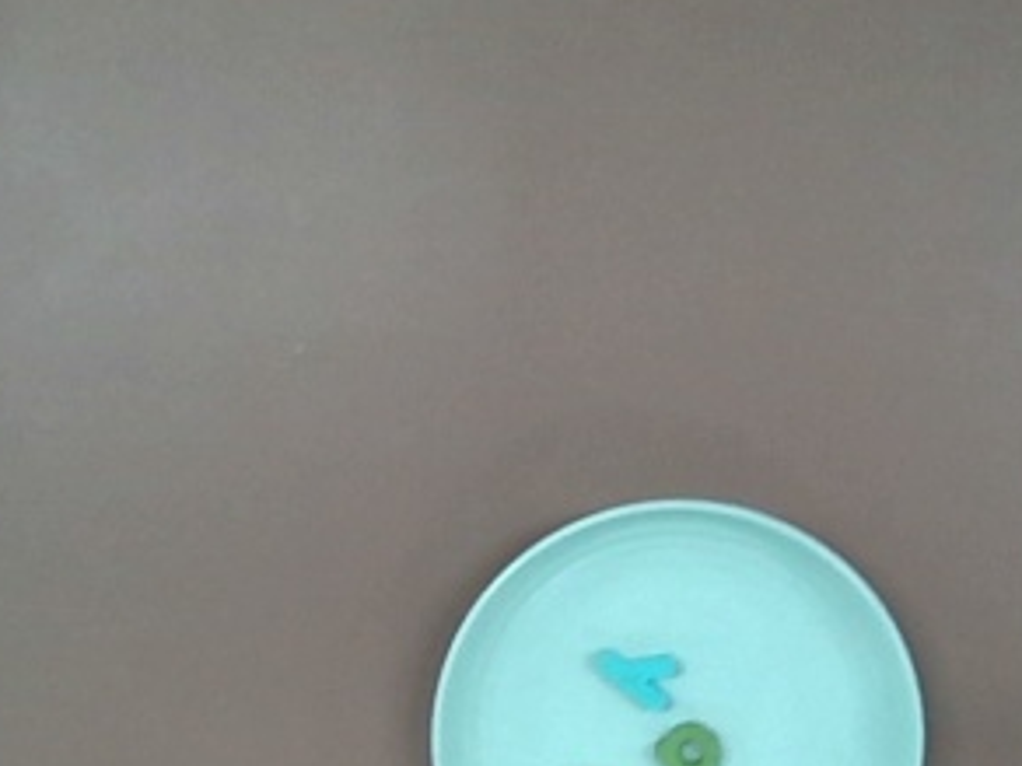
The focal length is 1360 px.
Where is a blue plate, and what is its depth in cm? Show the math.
Position in the image: (659, 627)
Edge pixels: (435, 738), (922, 738)
Size in the image = 922 - 435 = 487 px
Real size ≈ 19.8 cm
Depth = focal length × real size / size in the image = 1360 × 19.8 / 487 = 55.3 cm
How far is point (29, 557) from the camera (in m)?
0.577
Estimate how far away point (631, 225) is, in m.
0.546
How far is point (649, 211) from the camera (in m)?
0.545
